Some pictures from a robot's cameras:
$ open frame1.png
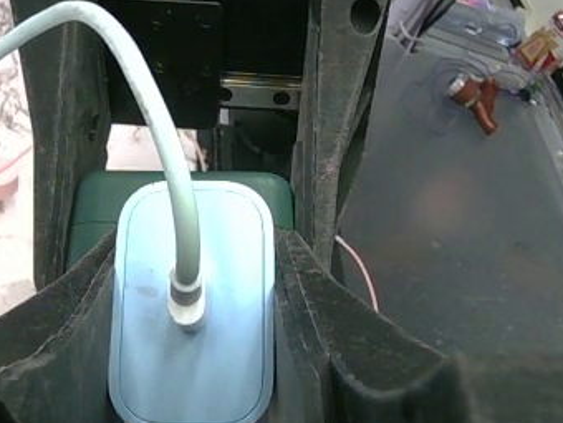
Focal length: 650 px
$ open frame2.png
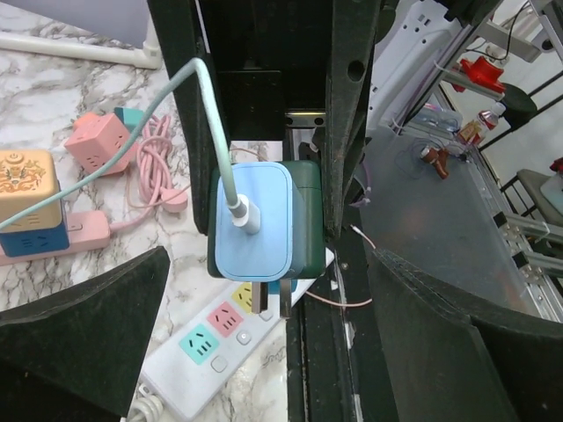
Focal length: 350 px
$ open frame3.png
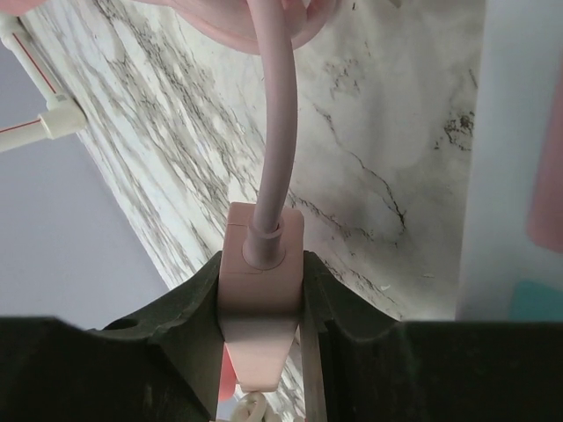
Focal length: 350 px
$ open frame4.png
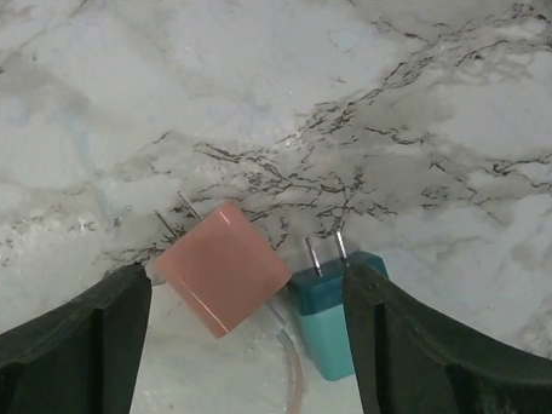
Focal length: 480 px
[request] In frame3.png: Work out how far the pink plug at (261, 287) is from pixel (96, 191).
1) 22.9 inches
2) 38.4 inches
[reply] 1
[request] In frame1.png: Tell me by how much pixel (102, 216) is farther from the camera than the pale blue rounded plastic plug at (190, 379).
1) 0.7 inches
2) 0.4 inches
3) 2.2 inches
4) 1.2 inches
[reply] 3
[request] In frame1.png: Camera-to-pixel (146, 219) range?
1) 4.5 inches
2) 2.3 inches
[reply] 1
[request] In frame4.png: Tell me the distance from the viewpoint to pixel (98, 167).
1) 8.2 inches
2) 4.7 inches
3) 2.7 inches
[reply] 1
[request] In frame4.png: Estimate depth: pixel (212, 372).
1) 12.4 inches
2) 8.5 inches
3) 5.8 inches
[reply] 2
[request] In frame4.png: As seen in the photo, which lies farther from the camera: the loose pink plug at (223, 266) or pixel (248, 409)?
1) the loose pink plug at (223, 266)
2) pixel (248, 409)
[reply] 2
